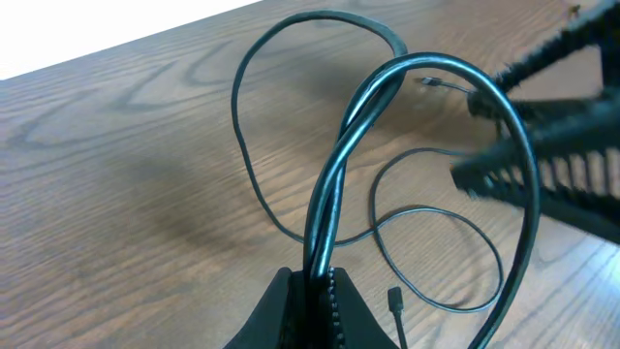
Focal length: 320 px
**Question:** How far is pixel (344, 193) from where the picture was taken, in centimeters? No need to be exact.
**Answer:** 39 cm

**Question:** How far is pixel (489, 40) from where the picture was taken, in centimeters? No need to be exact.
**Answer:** 59 cm

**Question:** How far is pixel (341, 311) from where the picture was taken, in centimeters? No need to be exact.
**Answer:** 7 cm

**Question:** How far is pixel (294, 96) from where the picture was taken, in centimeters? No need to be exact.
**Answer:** 44 cm

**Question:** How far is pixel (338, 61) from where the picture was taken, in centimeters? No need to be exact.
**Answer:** 49 cm

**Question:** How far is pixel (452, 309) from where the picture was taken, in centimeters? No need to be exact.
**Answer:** 34 cm

